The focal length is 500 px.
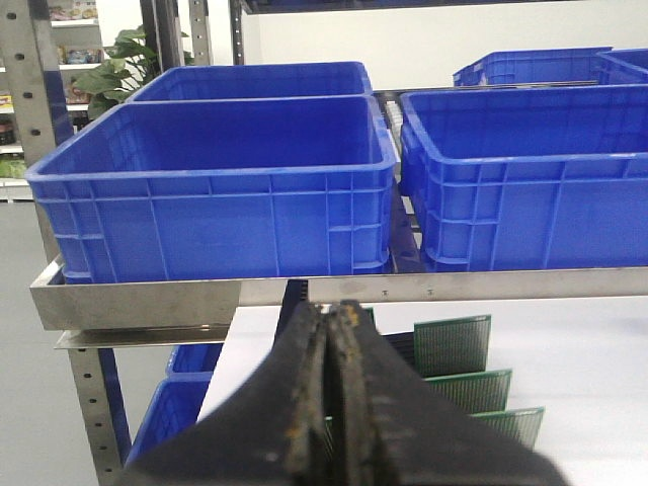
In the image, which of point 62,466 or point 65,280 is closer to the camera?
point 65,280

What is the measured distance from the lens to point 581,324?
0.561 m

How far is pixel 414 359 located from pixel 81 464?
125.9 cm

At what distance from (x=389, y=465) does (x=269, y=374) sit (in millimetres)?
31

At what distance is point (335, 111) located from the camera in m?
0.834

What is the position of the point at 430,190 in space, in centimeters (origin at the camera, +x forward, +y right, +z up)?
(60.3, 12.9, 3.6)

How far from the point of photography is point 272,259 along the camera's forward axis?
2.023 ft

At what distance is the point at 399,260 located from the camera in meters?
0.646

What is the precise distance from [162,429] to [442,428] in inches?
39.81

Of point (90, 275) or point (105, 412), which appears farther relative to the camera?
point (105, 412)

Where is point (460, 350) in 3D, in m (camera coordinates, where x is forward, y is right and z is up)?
(0.413, 0.112, -0.108)

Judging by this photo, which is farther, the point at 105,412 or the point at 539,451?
the point at 105,412

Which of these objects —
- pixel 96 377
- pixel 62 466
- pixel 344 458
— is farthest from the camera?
pixel 62 466

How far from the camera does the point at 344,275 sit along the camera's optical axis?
24.47 inches

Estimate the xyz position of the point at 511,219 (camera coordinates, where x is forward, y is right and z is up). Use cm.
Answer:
(59.0, 22.1, 0.2)

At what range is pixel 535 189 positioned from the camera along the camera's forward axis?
0.571m

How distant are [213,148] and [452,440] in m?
0.843

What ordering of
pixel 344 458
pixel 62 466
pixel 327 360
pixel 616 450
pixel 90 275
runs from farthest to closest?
pixel 62 466, pixel 90 275, pixel 616 450, pixel 327 360, pixel 344 458

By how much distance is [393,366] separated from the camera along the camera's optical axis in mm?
88

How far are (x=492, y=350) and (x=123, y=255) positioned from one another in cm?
44.1

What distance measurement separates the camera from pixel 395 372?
8.6 cm

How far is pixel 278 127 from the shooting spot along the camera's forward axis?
848 mm

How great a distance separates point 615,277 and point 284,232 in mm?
410
